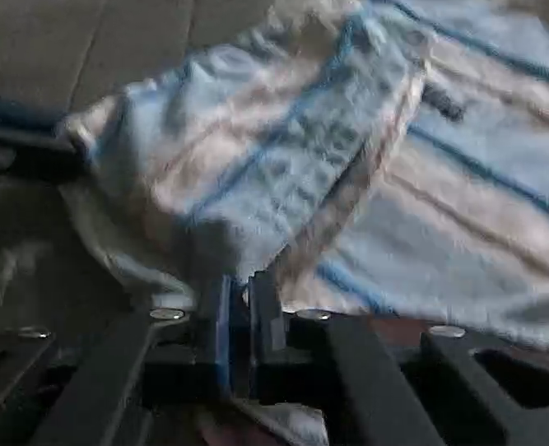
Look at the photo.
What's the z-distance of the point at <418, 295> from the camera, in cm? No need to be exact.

about 18 cm

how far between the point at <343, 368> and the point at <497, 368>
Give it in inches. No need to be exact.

about 1 in

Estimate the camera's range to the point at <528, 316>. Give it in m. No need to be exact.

about 0.17 m

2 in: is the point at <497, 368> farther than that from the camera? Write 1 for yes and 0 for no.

1

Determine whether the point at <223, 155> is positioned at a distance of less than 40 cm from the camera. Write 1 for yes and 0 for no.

1

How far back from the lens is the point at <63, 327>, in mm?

about 199 mm

